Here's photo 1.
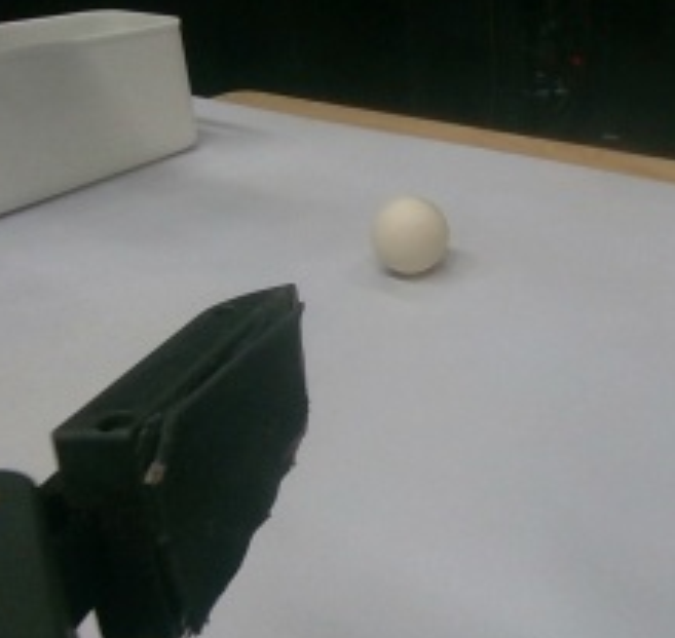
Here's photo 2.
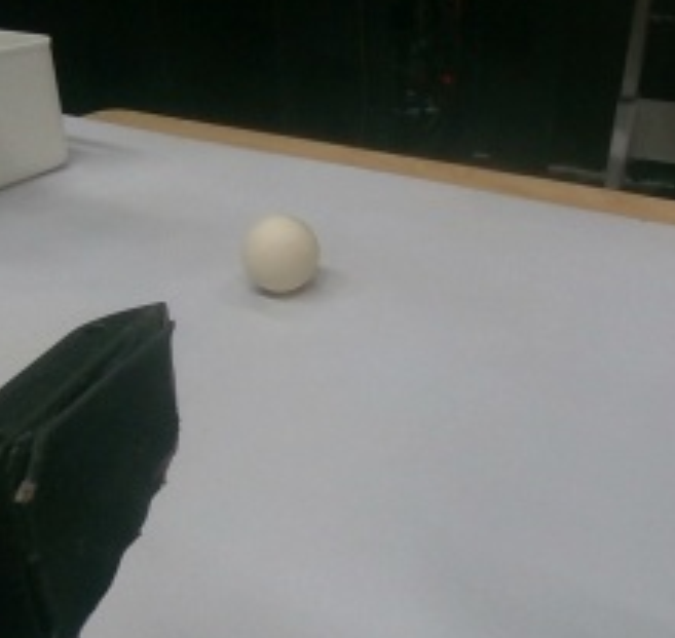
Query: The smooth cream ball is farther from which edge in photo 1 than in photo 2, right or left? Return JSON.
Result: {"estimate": "left"}
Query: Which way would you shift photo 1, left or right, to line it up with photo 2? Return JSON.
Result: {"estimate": "left"}
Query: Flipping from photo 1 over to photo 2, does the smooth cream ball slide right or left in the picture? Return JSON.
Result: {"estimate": "left"}
